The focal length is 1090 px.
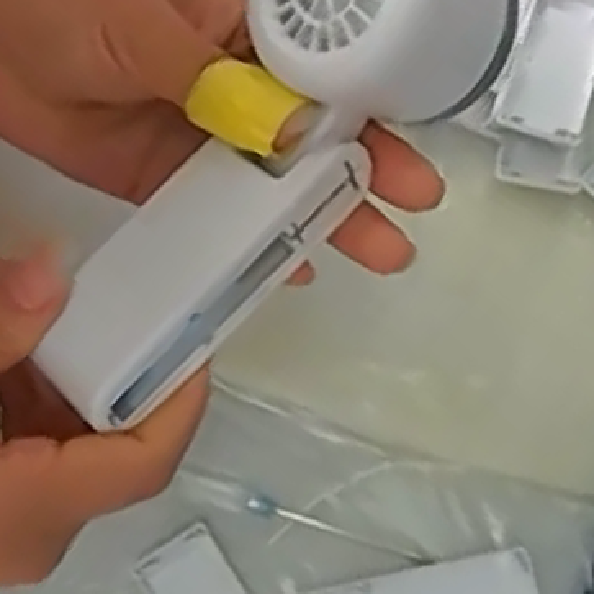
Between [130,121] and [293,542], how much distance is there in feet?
0.789

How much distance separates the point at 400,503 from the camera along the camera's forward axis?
1.664 feet

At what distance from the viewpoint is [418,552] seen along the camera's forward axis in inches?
19.81

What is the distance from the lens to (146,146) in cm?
34.0

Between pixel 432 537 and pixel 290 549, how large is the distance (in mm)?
65

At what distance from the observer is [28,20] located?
30.4 centimetres

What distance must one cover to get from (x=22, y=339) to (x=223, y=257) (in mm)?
58

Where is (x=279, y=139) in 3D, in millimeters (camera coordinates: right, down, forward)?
(-5, -42, 293)

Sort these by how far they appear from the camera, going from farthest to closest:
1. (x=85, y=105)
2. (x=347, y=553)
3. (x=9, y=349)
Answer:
(x=347, y=553)
(x=85, y=105)
(x=9, y=349)

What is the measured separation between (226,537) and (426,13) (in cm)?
28.9

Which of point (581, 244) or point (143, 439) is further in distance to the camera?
point (581, 244)

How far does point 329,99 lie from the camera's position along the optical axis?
29.3 centimetres

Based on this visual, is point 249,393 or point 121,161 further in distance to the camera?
point 249,393

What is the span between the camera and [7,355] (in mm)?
287

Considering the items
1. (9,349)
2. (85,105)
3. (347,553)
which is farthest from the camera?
(347,553)

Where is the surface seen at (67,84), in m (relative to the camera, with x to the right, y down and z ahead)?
(-0.066, -0.062, 0.313)

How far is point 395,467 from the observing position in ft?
1.674

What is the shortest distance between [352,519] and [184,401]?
227mm

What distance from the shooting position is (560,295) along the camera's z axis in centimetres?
52.3

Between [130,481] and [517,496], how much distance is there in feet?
0.865

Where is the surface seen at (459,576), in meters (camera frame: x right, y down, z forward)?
(0.072, 0.125, 0.498)

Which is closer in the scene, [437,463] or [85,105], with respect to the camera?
[85,105]

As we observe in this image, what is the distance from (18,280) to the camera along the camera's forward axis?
290mm
